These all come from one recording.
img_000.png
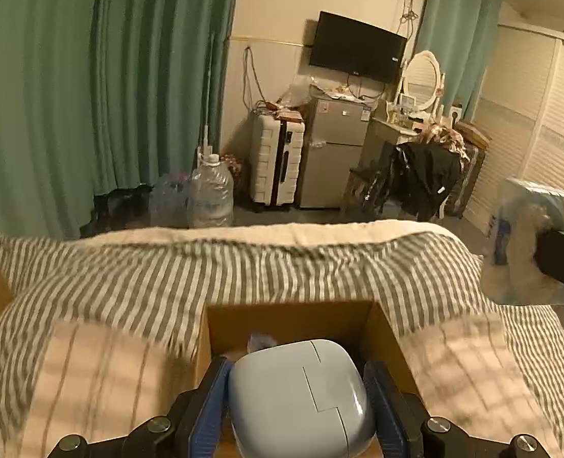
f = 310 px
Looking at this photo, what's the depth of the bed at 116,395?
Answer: 27.1 centimeters.
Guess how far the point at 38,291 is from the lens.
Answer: 35.4 centimeters.
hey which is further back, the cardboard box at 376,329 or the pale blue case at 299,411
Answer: The cardboard box.
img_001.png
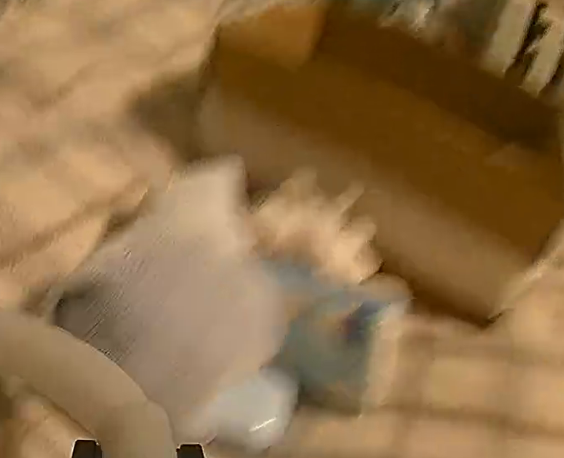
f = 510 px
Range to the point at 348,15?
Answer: 41.8 centimeters.
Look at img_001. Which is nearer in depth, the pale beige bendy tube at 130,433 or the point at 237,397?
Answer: The pale beige bendy tube at 130,433.
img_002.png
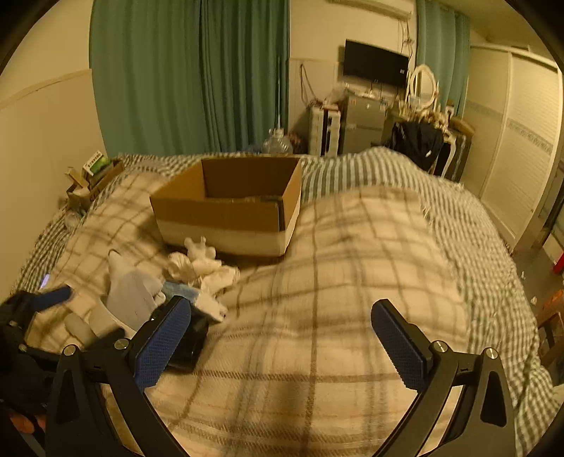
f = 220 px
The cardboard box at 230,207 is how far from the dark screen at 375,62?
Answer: 243.9 centimeters.
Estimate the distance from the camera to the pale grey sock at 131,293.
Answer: 17.2 centimeters.
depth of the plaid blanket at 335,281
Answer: 22.1 centimeters.
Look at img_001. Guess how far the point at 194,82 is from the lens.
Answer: 38.1 centimeters.
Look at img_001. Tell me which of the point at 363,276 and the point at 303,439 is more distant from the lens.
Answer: The point at 363,276.
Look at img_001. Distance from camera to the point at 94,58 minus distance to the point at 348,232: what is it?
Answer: 6.0 centimeters.
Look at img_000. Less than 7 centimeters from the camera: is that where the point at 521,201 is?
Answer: No.
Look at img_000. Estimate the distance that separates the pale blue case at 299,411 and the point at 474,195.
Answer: 307.8 centimeters.
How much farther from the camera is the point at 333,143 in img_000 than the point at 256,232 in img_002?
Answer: 174.2 centimeters.
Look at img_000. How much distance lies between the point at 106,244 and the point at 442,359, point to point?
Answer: 65.9 centimeters.
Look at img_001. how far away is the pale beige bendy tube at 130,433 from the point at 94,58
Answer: 30.0 centimeters.
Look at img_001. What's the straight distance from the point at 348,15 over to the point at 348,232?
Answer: 23.6 centimeters.
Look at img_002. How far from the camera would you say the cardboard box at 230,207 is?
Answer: 27.8 centimeters.
